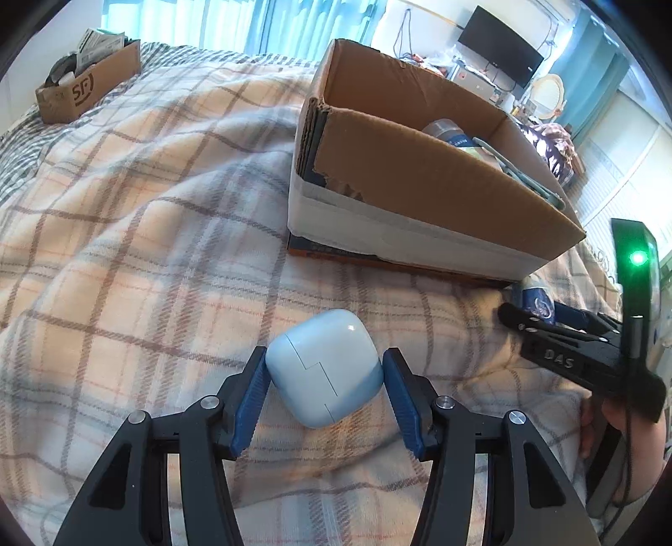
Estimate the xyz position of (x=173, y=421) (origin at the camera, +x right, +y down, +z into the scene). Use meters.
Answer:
(-0.050, 0.044, 0.066)

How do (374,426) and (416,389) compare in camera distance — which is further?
(374,426)

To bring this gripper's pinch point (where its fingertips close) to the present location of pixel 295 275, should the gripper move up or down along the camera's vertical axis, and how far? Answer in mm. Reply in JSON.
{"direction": "up", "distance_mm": 43}

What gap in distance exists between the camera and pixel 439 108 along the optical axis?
0.210m

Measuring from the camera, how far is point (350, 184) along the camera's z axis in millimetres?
109

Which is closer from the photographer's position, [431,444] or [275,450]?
[431,444]

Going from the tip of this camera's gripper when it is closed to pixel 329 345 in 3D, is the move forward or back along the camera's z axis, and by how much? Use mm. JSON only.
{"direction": "back", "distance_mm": 26}

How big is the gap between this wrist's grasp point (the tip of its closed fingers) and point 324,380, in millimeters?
30

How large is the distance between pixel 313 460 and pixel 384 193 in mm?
138

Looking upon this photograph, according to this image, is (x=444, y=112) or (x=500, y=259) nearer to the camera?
(x=500, y=259)

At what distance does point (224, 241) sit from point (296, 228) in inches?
1.87

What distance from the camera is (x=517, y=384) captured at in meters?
0.150

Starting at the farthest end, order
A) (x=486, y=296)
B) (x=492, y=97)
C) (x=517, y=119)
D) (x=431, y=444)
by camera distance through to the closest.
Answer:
1. (x=517, y=119)
2. (x=492, y=97)
3. (x=486, y=296)
4. (x=431, y=444)

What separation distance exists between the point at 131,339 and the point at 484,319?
243 millimetres

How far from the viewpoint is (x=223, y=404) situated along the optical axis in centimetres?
7.3

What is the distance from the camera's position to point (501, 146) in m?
0.212

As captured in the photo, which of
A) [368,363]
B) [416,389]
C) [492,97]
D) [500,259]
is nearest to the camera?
[416,389]

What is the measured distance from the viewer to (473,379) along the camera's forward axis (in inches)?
6.23

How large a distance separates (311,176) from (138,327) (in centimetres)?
12.0

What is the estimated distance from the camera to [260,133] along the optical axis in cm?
20.2

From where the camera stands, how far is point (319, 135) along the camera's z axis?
89 mm

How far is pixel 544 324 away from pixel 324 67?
217mm

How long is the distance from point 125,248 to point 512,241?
24.0cm

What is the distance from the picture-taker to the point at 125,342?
4.24 inches

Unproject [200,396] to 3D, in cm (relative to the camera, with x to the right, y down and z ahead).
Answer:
(-6.3, 5.5, 11.1)

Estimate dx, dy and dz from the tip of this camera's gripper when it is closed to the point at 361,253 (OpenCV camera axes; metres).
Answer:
(0.022, -0.056, 0.028)

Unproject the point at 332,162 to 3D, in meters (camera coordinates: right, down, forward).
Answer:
(0.002, -0.052, 0.100)
